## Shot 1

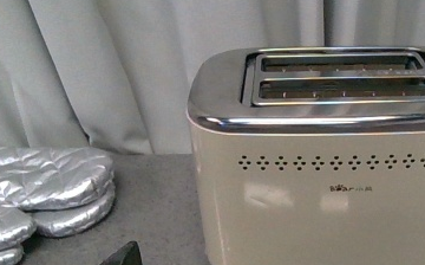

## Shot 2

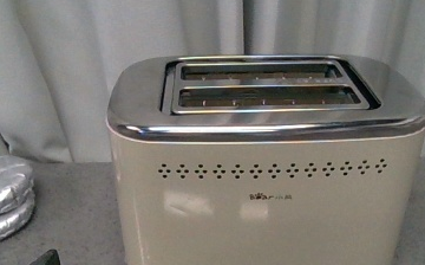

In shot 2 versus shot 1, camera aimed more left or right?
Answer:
right
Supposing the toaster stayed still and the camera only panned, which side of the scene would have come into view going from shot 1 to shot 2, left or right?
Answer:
right
